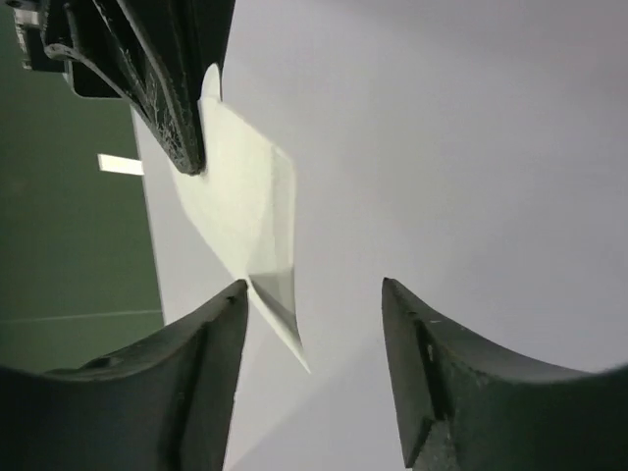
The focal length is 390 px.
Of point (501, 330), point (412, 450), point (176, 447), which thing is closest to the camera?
point (176, 447)

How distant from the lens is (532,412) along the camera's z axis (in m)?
0.05

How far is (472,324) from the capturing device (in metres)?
0.63

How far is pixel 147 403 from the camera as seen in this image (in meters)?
0.06

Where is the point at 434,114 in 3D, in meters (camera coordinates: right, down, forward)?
(0.186, -0.199, 0.625)

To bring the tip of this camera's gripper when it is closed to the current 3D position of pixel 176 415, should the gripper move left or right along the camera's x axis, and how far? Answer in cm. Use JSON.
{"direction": "left", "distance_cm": 2.5}

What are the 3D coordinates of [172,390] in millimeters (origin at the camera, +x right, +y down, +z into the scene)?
(-27, 28, 70)

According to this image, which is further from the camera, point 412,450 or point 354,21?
point 354,21

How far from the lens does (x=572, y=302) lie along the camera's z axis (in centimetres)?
57.9

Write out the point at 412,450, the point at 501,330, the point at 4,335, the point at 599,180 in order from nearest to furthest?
the point at 412,450, the point at 599,180, the point at 501,330, the point at 4,335

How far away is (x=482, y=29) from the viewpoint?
59.0 cm

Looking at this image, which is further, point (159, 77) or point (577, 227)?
point (577, 227)

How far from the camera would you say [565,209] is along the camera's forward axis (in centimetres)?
57.2

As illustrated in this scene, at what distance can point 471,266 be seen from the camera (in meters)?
0.62

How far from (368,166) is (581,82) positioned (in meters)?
0.33

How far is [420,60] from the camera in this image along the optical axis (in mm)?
625

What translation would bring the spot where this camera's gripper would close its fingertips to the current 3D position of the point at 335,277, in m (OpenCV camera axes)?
(0.030, 0.054, 0.552)

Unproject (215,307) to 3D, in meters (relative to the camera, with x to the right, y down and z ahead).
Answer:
(-0.030, 0.020, 0.110)

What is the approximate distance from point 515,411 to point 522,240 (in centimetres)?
61.7

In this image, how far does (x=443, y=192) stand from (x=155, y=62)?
0.57 meters

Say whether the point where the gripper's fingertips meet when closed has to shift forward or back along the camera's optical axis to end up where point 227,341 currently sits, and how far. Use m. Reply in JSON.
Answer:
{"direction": "back", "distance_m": 0.039}

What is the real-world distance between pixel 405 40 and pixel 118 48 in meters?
0.59

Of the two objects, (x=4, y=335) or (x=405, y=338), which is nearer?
(x=405, y=338)

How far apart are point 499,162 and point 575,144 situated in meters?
0.10

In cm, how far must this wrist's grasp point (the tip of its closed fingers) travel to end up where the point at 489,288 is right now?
54.7

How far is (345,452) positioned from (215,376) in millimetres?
728

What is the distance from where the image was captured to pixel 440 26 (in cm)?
61.0
